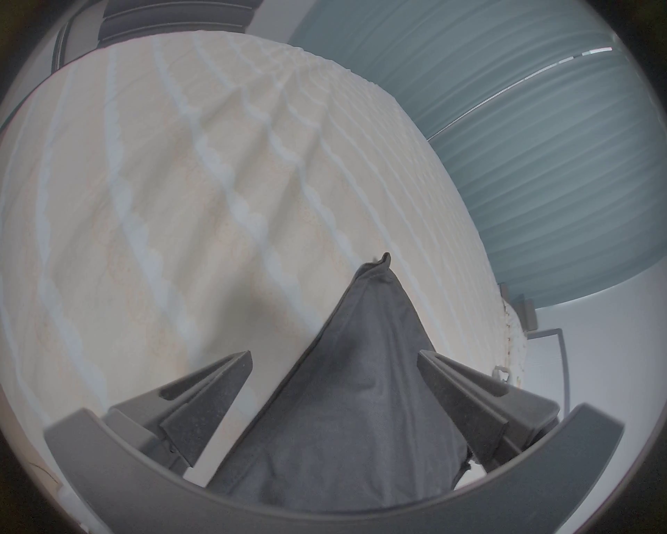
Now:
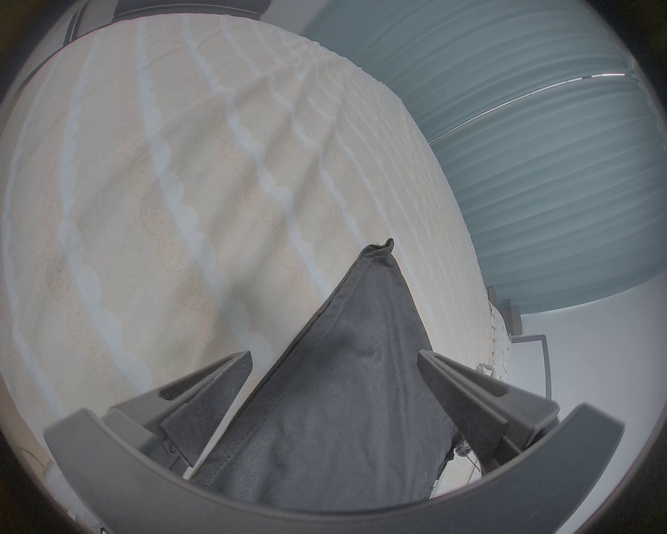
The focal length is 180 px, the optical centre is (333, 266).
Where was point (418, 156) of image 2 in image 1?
[418, 155]
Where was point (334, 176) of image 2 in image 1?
[321, 190]
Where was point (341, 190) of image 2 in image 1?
[329, 205]
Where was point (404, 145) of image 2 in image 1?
[401, 145]
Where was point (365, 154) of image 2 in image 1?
[358, 160]
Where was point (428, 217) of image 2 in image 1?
[432, 220]
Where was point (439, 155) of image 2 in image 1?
[439, 152]
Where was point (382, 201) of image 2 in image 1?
[379, 210]
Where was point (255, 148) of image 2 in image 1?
[224, 172]
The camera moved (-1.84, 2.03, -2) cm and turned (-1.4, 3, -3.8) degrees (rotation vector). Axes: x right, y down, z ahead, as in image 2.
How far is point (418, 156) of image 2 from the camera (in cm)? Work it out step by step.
In image 1: (418, 155)
Lens distortion: too large to triangulate
Depth by eye ~ 52.8 cm
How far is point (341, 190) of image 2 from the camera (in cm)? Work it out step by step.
In image 1: (329, 205)
Lens distortion: small
Corrected for the turn = (329, 205) rotated by (1.4, -3, 3.8) degrees = (324, 199)
Disparity in x = 324 - 341 = -17 px
Pixels from centre = 324 - 333 = -9 px
Depth = (focal length * move right - pixels from centre * move ahead) / disparity = (180 * (-1.84) - (-9) * (-2)) / (-17) = (-331.2 - 18) / (-17) = -349.2 / (-17) = 20.5 cm
